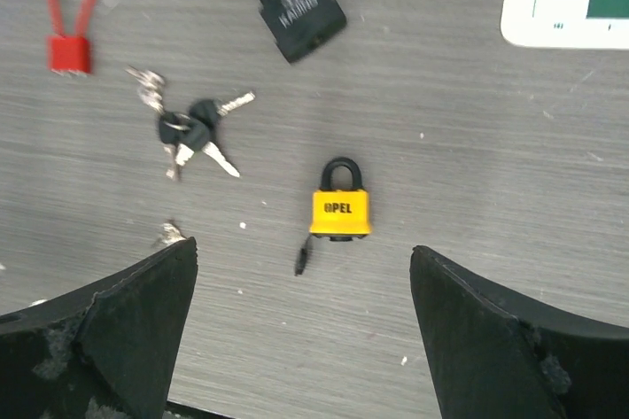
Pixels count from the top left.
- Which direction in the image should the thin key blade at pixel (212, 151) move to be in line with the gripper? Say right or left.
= right
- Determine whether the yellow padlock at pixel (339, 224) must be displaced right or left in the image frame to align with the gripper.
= left
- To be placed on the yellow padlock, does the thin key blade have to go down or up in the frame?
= down
